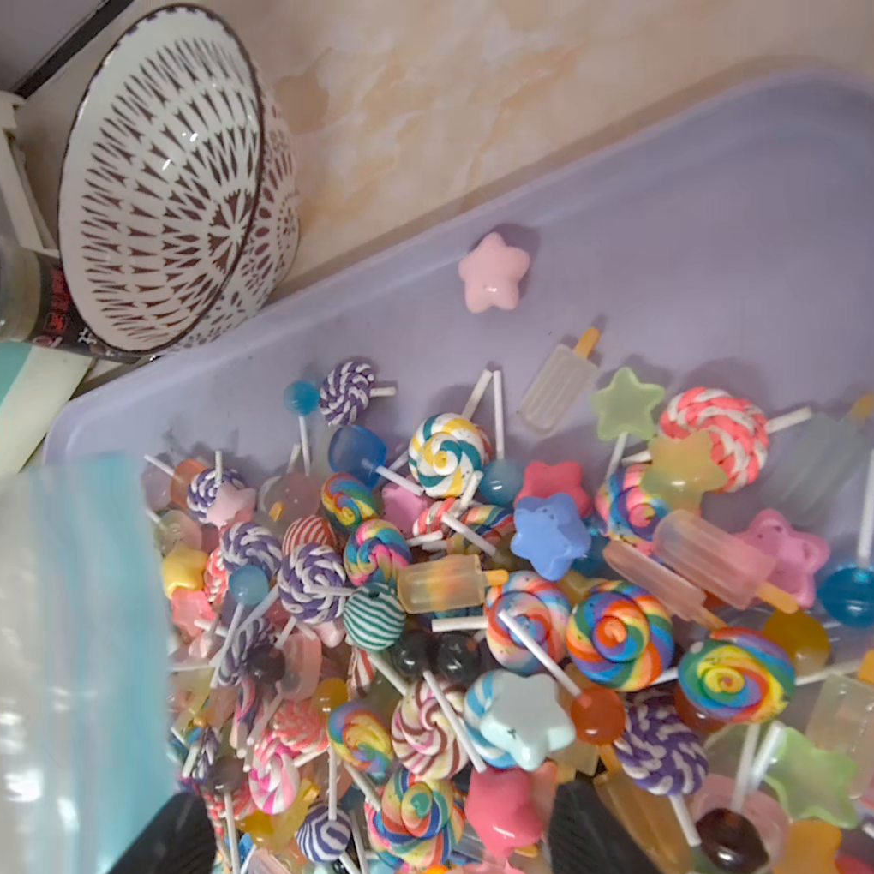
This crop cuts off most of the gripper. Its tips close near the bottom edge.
<question>Would the gripper still be short of the tray at (745, 241) after advancing 9.1 centimetres in the direction it points?
(A) Yes
(B) No</question>
<answer>A</answer>
<question>From the hand camera, give the tray at (745, 241)'s vertical offset from the gripper centerline.
(A) down by 7.5 centimetres
(B) up by 7.5 centimetres</question>
<answer>B</answer>
<question>Should the hand be moved left or right to match up with the tray at (745, 241)?
(A) right
(B) left</question>
<answer>A</answer>
